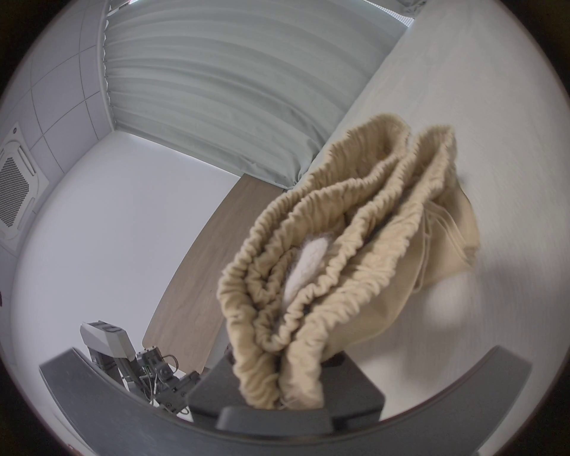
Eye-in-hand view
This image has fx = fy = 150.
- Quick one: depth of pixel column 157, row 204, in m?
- 0.990 metres.
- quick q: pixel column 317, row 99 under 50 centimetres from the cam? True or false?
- false
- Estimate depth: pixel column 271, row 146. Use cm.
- 107.2 centimetres, roughly.
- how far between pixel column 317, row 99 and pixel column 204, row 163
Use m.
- Roughly 1.140 metres in a straight line.
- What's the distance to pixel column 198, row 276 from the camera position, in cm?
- It's 84.1 centimetres away.
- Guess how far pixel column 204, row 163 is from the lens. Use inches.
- That's 51.8 inches.
